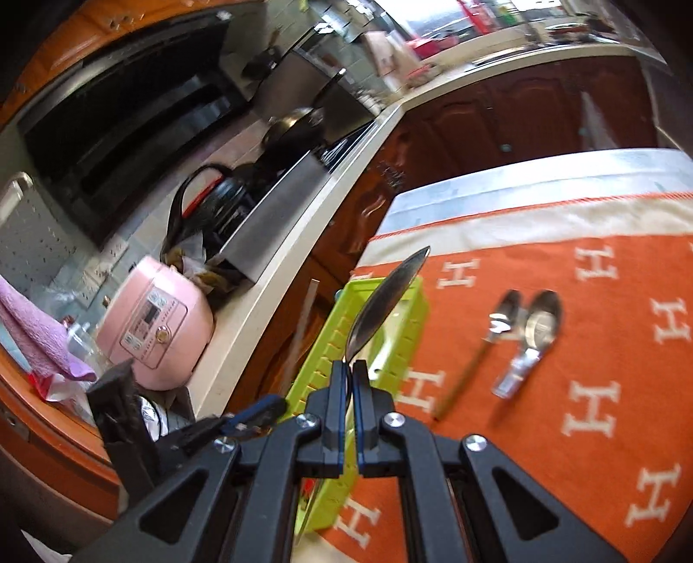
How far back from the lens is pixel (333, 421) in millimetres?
about 79mm
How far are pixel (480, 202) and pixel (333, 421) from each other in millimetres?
about 399mm
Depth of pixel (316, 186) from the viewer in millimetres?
about 587mm
